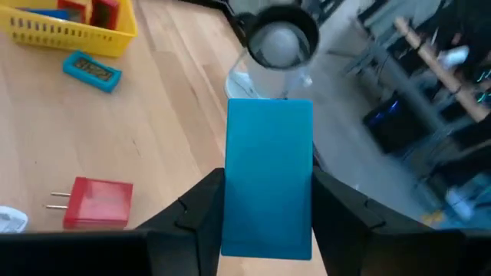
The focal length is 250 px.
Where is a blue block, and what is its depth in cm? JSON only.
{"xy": [270, 142], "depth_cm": 9.5}
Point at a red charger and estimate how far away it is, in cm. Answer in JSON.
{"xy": [100, 202], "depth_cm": 24.6}
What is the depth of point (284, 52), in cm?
38.0
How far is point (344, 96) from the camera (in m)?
2.834
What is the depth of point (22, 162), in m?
0.251
